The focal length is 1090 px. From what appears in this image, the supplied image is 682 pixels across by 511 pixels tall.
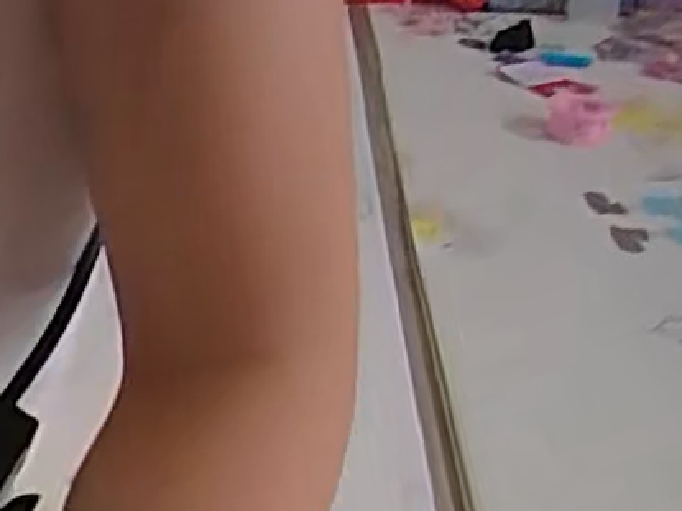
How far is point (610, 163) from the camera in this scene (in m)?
1.300

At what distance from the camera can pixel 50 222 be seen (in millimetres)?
285

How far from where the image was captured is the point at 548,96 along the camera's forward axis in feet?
4.440

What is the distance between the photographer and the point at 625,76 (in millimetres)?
1599

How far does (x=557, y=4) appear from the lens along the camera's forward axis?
174.4cm

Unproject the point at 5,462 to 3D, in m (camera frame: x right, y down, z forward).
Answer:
(-0.083, 0.051, 0.267)

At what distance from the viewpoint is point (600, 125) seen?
1.244 metres

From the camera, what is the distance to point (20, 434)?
274 millimetres

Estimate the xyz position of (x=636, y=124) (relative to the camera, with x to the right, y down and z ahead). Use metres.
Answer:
(0.354, -0.158, 1.308)

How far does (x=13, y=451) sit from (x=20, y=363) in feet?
0.105

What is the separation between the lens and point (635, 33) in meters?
1.678

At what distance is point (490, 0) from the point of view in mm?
1731

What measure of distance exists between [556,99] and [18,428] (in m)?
1.139

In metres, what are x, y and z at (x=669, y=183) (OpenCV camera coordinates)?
(0.347, -0.077, 1.156)
